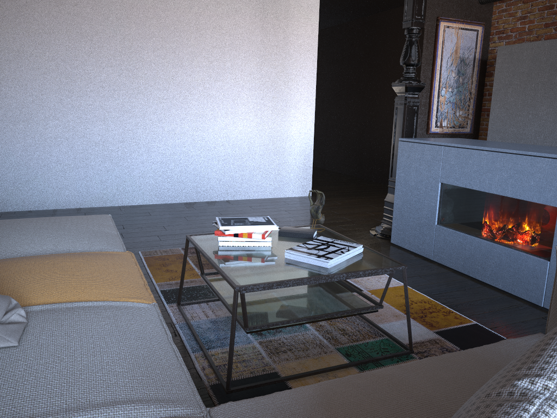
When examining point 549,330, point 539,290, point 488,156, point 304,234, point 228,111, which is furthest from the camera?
point 228,111

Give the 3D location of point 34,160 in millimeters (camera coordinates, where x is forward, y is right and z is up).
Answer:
(4618, -2336, 496)

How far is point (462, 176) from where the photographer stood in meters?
3.12

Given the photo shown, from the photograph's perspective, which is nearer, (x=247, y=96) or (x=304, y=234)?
(x=304, y=234)

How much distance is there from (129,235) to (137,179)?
1302 mm

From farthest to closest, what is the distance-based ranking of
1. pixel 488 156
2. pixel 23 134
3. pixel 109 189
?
pixel 109 189
pixel 23 134
pixel 488 156

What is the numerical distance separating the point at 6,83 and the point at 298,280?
154 inches

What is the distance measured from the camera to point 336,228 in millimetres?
4306

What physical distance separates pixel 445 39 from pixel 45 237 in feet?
18.2

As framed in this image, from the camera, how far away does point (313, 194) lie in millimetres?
6050

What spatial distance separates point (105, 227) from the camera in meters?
2.68

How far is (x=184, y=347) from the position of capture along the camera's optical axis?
212 cm

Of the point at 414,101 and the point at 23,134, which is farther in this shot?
the point at 23,134

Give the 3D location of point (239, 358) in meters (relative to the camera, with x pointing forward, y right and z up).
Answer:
(2.01, -0.16, -0.61)

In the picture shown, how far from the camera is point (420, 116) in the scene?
6321 millimetres

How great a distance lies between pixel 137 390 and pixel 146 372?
8 centimetres

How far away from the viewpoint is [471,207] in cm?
308

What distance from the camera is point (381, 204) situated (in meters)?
5.47

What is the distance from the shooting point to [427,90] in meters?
6.29

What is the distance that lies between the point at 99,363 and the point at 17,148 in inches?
159

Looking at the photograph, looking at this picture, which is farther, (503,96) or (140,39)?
(503,96)

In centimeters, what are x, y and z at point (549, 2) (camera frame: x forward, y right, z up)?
(571, 320, 247)

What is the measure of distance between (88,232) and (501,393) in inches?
90.3
